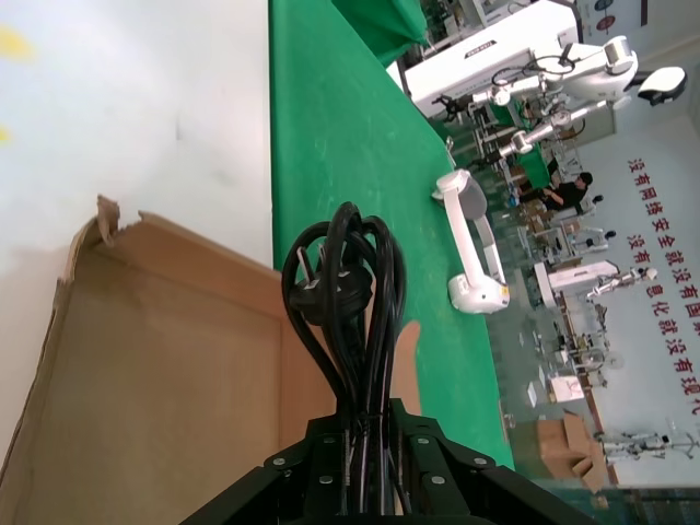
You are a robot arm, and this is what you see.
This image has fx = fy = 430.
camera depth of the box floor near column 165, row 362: 0.27 meters
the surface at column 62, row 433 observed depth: 0.21 meters
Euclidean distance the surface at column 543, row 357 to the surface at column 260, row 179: 5.56 meters
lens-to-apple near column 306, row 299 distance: not in frame
